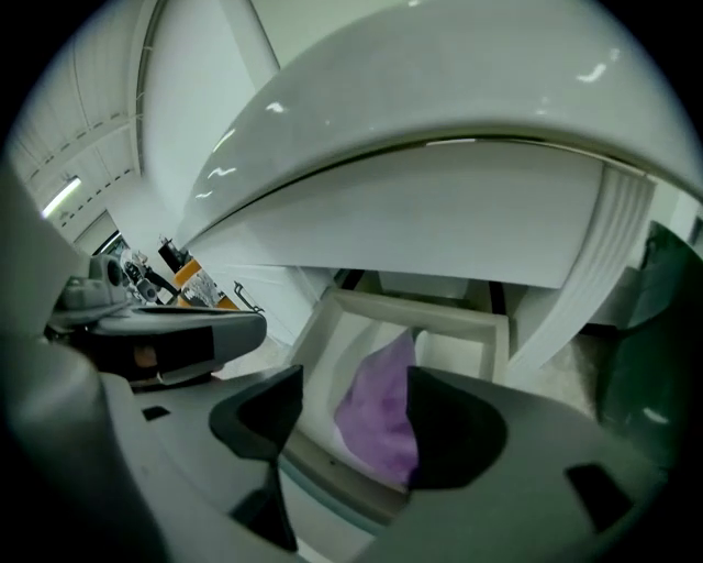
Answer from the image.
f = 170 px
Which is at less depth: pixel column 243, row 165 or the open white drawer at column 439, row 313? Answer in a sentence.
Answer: Pixel column 243, row 165 is in front.
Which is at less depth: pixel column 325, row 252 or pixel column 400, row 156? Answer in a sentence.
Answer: Pixel column 400, row 156 is in front.
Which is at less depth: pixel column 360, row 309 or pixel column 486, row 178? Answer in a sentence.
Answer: Pixel column 486, row 178 is in front.
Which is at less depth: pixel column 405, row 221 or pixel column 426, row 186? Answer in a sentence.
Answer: Pixel column 426, row 186 is in front.
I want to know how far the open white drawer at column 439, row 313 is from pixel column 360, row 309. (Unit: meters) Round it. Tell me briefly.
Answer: roughly 0.12 meters
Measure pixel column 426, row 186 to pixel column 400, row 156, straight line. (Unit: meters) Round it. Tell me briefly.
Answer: Roughly 0.02 meters in a straight line.
